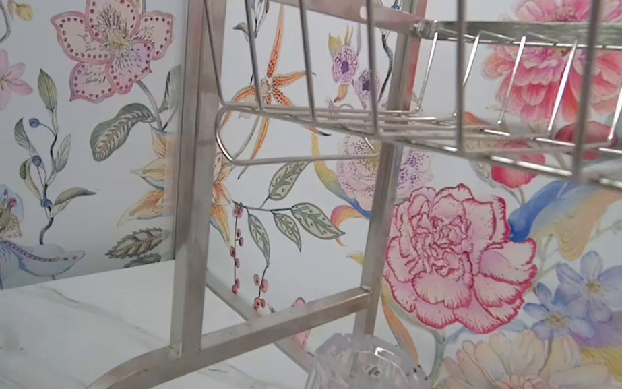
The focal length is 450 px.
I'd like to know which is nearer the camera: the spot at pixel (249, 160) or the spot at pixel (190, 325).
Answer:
The spot at pixel (190, 325)
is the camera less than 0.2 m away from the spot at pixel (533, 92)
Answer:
No
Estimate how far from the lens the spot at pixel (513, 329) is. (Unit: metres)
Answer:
About 0.389 m
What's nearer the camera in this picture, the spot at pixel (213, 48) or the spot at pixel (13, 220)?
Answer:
The spot at pixel (213, 48)
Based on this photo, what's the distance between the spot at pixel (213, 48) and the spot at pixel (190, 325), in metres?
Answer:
About 0.128 m
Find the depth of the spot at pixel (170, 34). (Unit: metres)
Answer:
About 0.674 m
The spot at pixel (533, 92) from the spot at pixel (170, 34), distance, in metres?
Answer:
About 0.516 m
